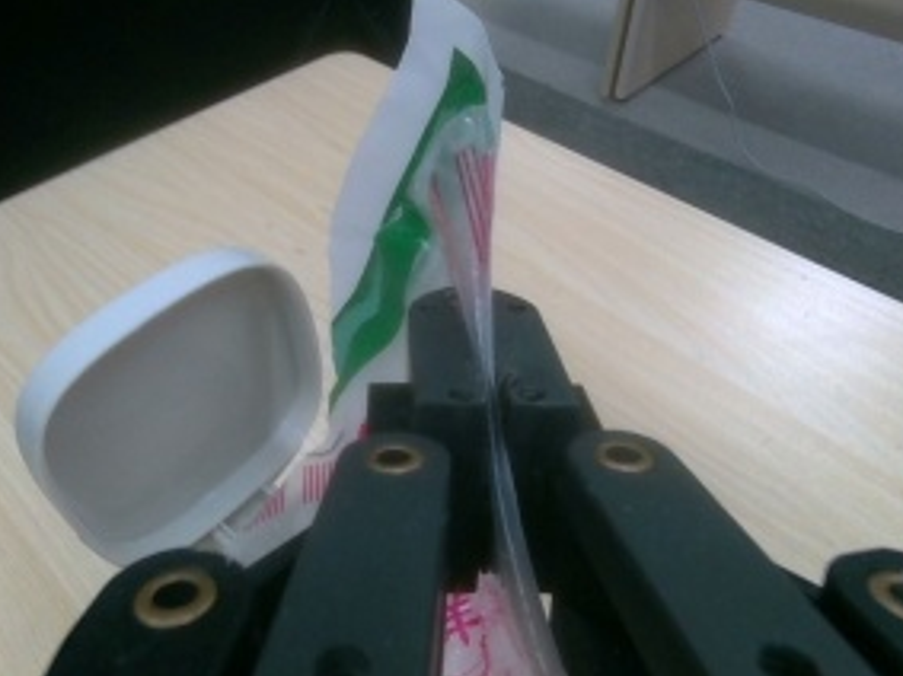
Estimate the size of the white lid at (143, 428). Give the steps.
Physical size ≈ 7.3 cm
Edges: (55, 499), (304, 300)
Apparent size = √((304 - 55)² + (499 - 300)²) = 319 px
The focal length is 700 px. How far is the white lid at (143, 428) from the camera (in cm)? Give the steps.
Distance = focal length × physical size / apparent size = 700 × 7.3 / 319 = 16.0 cm
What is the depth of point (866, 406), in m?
0.339
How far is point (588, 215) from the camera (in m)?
0.446
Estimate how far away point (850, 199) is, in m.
1.467
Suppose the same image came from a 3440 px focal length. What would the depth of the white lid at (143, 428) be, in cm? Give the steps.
Distance = focal length × physical size / apparent size = 3440 × 7.3 / 319 = 78.7 cm
